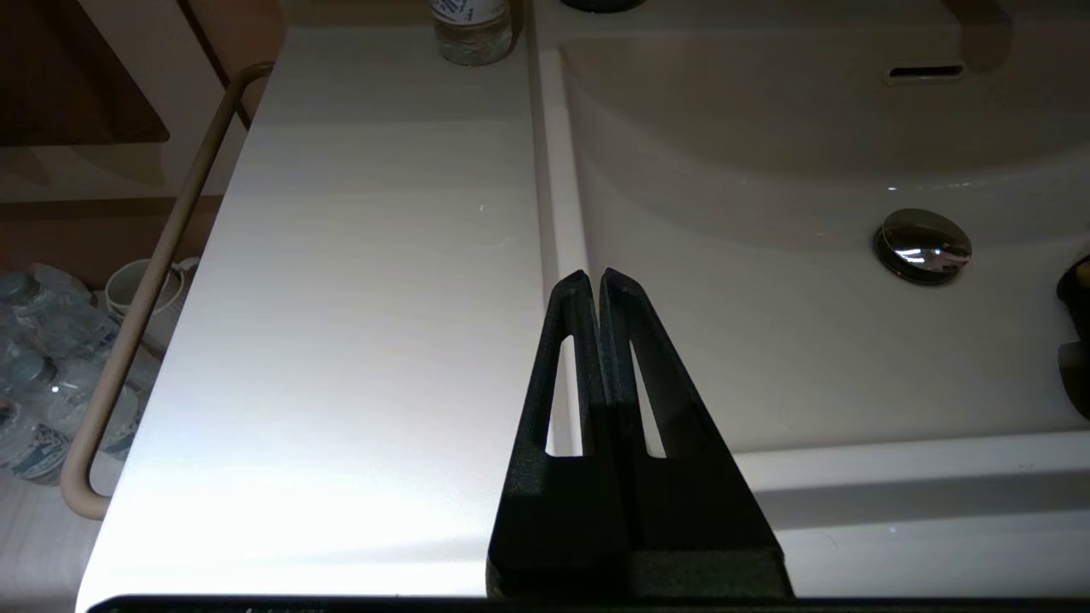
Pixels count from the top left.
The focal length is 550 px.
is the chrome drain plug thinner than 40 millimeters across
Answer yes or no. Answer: No
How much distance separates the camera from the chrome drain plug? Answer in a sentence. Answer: By my estimate, the chrome drain plug is 444 millimeters from the camera.
